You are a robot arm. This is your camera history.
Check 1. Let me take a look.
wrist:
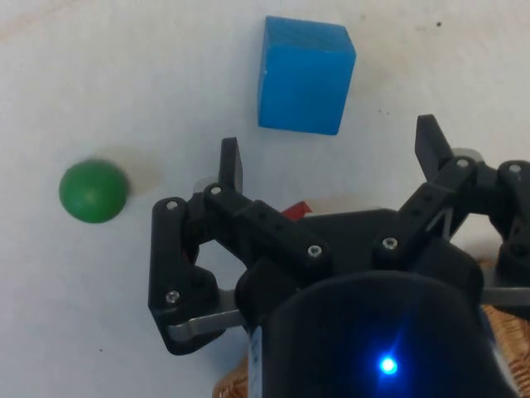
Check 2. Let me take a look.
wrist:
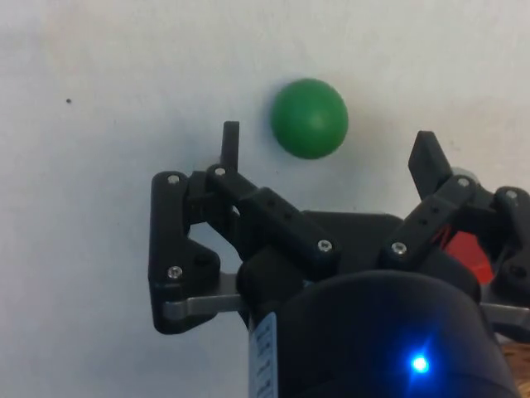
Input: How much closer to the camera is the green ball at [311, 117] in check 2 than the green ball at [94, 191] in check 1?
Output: 2.9 inches
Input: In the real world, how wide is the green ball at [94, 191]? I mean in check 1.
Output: about 1.8 inches
